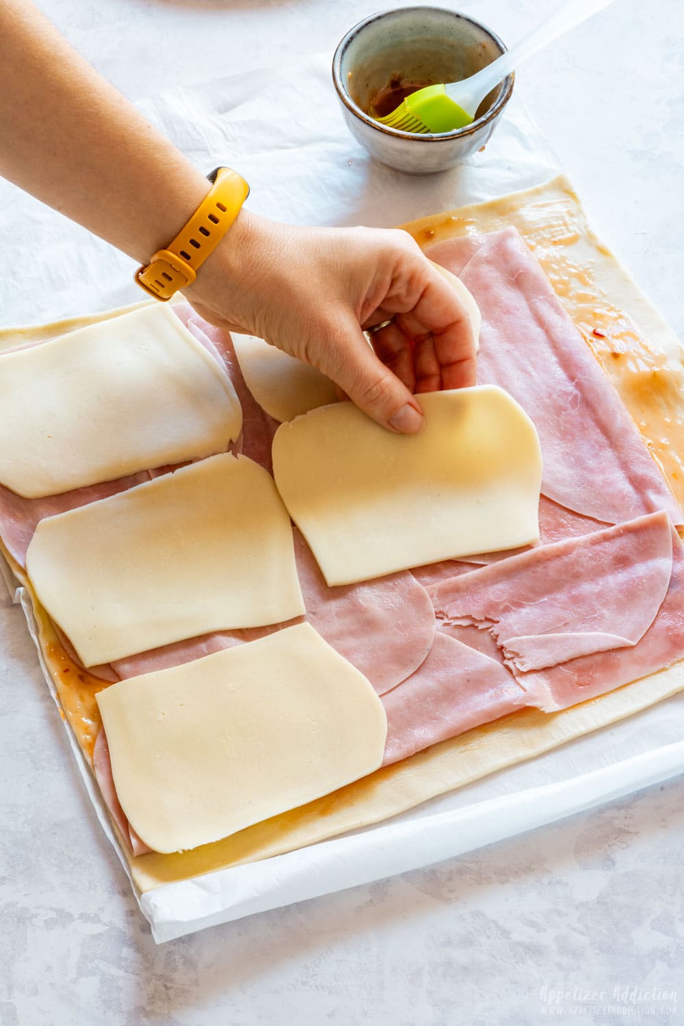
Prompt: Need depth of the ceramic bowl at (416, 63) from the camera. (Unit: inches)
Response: 22.9

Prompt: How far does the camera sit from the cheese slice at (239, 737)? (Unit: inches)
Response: 18.1

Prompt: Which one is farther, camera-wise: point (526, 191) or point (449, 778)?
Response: point (526, 191)

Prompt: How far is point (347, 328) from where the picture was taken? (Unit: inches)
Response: 19.2

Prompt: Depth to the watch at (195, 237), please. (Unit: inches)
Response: 18.3

